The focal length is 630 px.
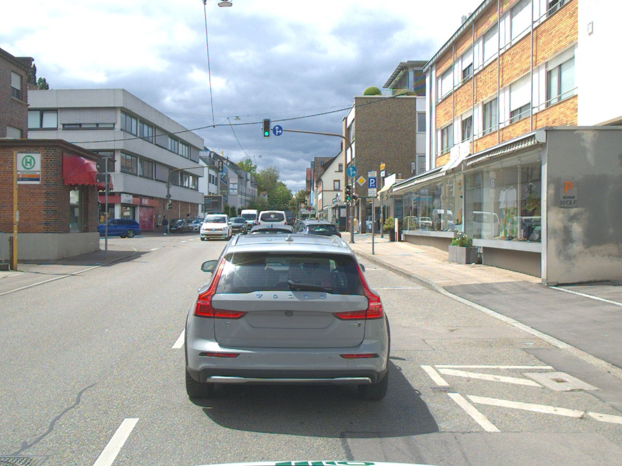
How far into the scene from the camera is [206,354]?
16.3ft

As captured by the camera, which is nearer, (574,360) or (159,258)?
(574,360)

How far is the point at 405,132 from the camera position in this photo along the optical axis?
52378 mm

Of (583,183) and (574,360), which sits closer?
(574,360)

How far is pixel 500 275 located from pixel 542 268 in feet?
3.41

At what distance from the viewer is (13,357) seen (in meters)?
7.59

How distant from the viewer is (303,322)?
197 inches

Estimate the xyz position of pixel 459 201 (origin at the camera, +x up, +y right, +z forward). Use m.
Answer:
(1.25, 6.18, 26.35)

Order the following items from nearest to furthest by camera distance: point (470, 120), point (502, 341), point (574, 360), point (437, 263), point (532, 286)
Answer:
point (574, 360) → point (502, 341) → point (532, 286) → point (437, 263) → point (470, 120)

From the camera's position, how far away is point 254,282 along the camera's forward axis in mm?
5472

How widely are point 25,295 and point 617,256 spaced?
1336 centimetres

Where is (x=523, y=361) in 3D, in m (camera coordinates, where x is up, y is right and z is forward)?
(-1.46, 2.52, 7.55)

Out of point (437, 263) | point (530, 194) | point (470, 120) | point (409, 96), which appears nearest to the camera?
point (530, 194)

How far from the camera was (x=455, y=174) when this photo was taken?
22.4 meters

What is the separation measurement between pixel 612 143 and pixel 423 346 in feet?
28.3

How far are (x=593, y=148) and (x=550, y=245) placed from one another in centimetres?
229

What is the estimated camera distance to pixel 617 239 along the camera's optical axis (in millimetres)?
14393

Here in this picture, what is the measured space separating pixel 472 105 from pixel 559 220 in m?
15.5

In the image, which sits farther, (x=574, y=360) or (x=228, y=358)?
(x=574, y=360)

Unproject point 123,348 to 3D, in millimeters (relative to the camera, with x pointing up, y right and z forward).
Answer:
(-1409, -2394, 7934)

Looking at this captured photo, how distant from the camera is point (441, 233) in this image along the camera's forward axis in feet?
80.6

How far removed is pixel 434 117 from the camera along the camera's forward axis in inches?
1405

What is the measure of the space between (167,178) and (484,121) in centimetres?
4953
